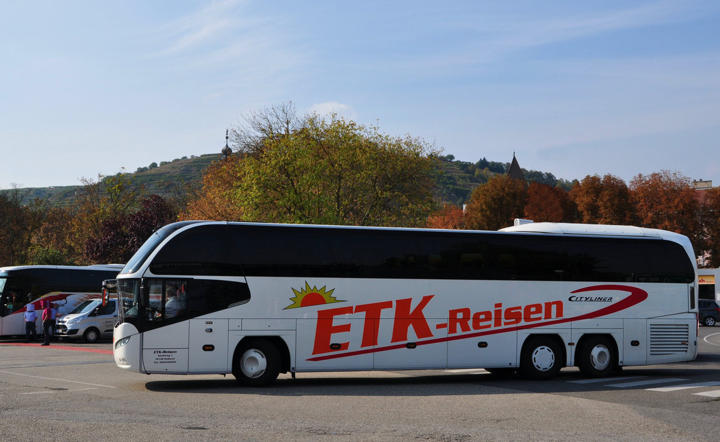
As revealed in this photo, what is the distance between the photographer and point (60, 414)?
33.6 feet

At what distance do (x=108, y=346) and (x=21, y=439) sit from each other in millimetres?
20526

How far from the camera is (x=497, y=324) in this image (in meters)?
15.7

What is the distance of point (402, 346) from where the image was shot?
15.0 m

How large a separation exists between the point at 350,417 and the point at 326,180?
2750cm

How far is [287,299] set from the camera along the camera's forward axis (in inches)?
568

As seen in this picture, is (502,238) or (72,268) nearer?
(502,238)

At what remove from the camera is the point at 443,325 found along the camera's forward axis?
15.3m

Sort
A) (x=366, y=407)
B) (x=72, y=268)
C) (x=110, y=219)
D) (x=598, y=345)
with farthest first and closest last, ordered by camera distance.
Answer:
(x=110, y=219) > (x=72, y=268) > (x=598, y=345) > (x=366, y=407)

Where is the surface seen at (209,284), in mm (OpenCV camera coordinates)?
(-2938, 1232, 14080)

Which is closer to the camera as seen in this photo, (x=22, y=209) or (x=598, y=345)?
(x=598, y=345)

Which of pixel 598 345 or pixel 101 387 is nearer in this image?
pixel 101 387

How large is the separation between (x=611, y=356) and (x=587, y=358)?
28.5 inches

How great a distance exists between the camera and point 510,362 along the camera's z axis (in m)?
15.8

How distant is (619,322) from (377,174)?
73.9 ft

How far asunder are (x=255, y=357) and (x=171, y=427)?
4.92 m

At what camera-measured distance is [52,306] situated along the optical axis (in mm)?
32147

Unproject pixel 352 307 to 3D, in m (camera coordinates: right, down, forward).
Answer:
(-0.16, 1.77, 14.77)

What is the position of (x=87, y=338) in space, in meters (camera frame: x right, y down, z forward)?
(-11.73, 5.08, 31.12)

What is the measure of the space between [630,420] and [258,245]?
759 centimetres

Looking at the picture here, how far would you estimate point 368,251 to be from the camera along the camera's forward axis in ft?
49.3

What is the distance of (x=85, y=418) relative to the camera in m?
9.85

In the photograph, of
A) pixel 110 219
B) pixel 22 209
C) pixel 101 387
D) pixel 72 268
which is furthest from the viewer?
pixel 22 209
